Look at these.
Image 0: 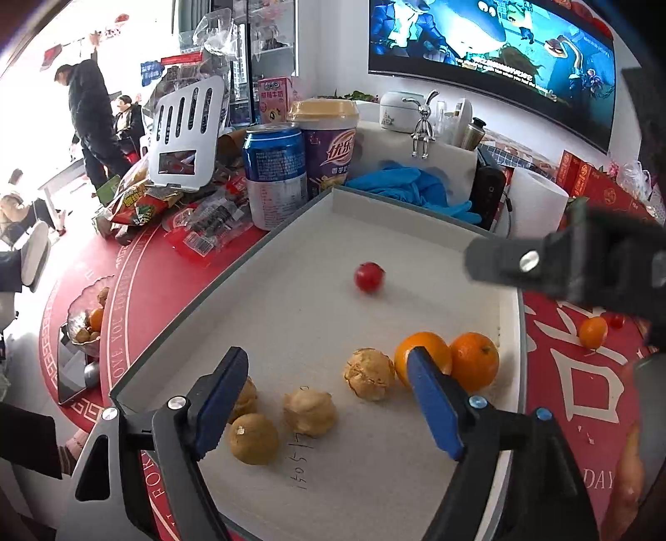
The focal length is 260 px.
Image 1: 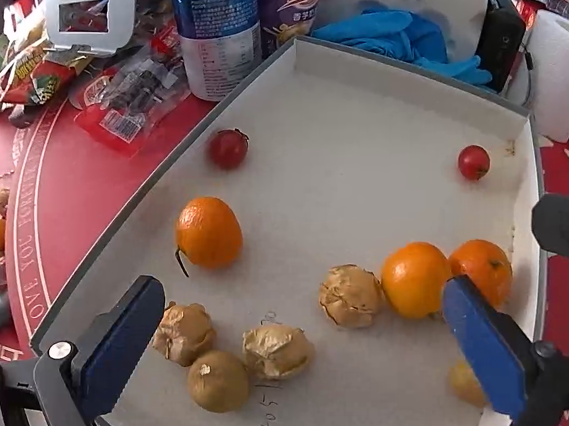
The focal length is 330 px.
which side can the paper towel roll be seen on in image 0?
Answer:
right
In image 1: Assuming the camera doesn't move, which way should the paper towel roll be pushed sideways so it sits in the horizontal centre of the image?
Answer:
left
